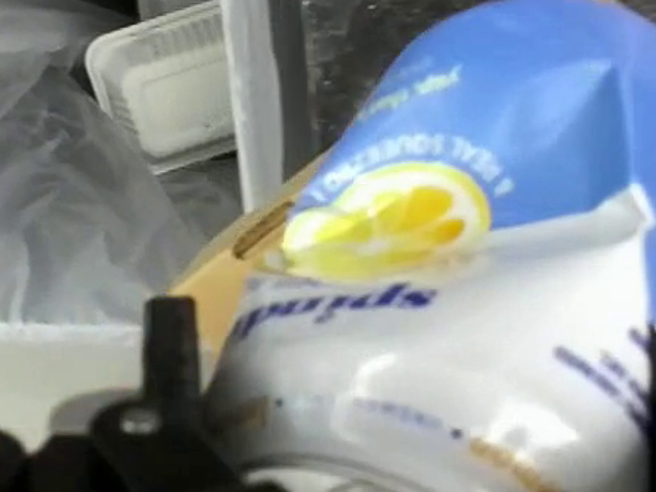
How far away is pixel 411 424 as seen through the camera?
13.2 centimetres

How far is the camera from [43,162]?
0.940 meters

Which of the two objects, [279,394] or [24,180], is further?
[24,180]

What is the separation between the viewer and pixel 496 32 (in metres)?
0.193

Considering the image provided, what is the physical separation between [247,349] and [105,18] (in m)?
1.056

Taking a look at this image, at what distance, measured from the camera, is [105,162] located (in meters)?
0.970

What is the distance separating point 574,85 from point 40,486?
0.110 m

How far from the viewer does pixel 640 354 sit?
148mm

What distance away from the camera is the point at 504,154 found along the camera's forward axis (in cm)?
17.7

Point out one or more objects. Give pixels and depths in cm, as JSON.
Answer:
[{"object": "can", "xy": [510, 267], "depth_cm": 15.2}]

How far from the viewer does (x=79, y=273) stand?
80.4cm

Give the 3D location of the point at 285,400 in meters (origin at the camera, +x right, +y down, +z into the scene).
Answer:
(-0.006, 0.020, 0.137)

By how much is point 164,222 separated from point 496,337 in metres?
0.756

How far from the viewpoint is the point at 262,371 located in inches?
5.58

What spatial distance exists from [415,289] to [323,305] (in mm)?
13

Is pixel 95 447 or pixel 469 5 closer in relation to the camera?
pixel 95 447

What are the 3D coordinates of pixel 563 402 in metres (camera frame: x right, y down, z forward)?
(0.028, 0.019, 0.136)

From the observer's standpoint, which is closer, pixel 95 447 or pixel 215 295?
pixel 95 447
